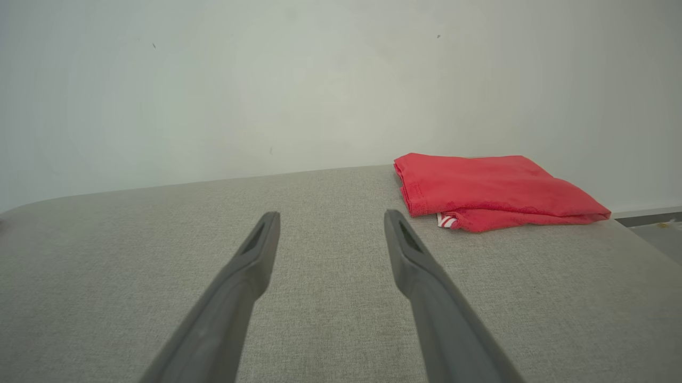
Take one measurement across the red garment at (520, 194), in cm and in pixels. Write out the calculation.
Physical size ≈ 21.2 cm
Edge pixels: (401, 191), (590, 196)
Size in the image = sqrt((590 - 401)^2 + (196 - 191)^2) = 189 px
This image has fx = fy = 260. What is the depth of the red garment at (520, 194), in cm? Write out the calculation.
Distance from the camera = focal length * physical size / size in the image = 260 * 21.2 / 189 = 29.2 cm
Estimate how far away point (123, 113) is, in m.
0.56
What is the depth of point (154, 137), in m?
0.59
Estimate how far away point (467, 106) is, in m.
0.56
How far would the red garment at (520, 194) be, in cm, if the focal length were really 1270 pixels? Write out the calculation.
Distance from the camera = focal length * physical size / size in the image = 1270 * 21.2 / 189 = 142.5 cm
